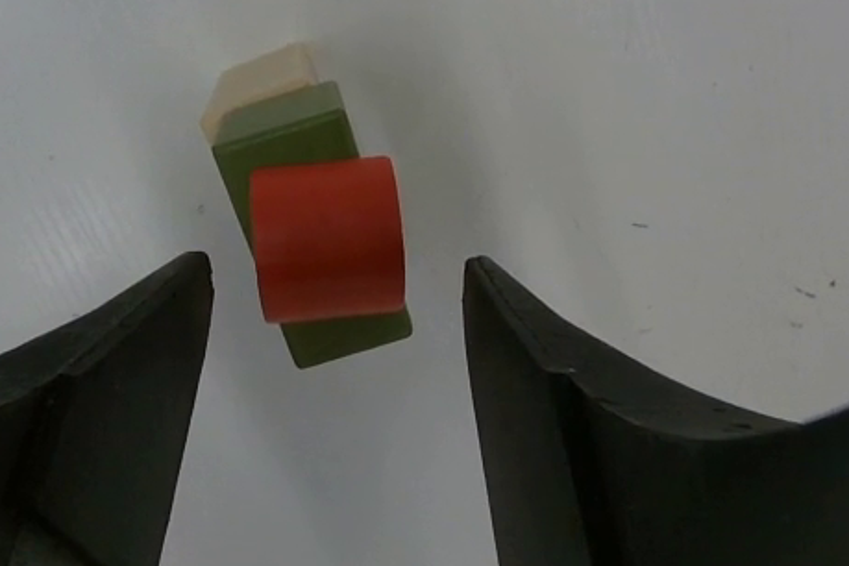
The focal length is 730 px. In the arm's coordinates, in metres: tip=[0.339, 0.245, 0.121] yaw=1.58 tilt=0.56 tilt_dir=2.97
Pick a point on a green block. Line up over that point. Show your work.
Green block: at (298, 126)
Going straight down, the gripper lands at: (333, 269)
Offset right in the image ≈ -0.006 m
Offset up in the image ≈ 0.026 m
Image right, in the arm's axes = (cos(yaw), sin(yaw)) = (cos(1.58), sin(1.58)) = (-0.009, 1.000)
Image up, in the arm's axes = (-sin(yaw), cos(yaw)) = (-1.000, -0.009)
Move = offset right · image right + offset up · image up = -0.006 · (-0.009, 1.000) + 0.026 · (-1.000, -0.009) = (-0.026, -0.006) m
Goal = tip + move = (0.339, 0.245) + (-0.026, -0.006) = (0.313, 0.239) m
Length of the move = √((-0.026)² + (-0.006)²) = 0.027 m
Lined up already (within 0.02 m)? 0.027 ≥ 0.02, so no
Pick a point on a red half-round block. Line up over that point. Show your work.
Red half-round block: at (328, 226)
Going straight down, the gripper lands at: (333, 269)
Offset right in the image ≈ -0.001 m
Offset up in the image ≈ 0.009 m
Image right, in the arm's axes = (cos(yaw), sin(yaw)) = (cos(1.58), sin(1.58)) = (-0.009, 1.000)
Image up, in the arm's axes = (-sin(yaw), cos(yaw)) = (-1.000, -0.009)
Move = offset right · image right + offset up · image up = -0.001 · (-0.009, 1.000) + 0.009 · (-1.000, -0.009) = (-0.009, -0.001) m
Goal = tip + move = (0.339, 0.245) + (-0.009, -0.001) = (0.330, 0.244) m
Length of the move = √((-0.009)² + (-0.001)²) = 0.009 m
Lined up already (within 0.02 m)? 0.009 < 0.02, so yes
